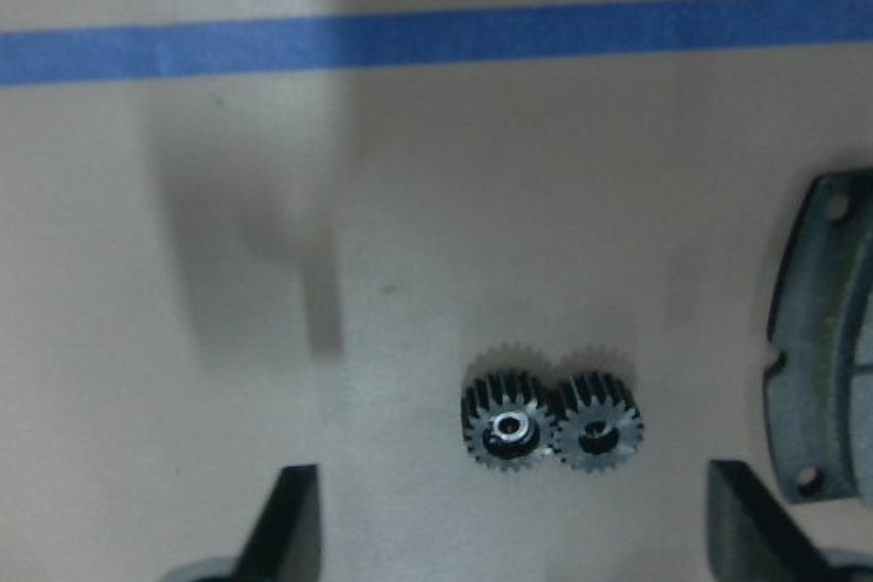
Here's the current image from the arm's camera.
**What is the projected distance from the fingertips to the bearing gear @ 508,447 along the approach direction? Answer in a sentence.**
Depth-wise, along the approach, the bearing gear @ 508,447 lies in front of the fingers by 0.7 inches.

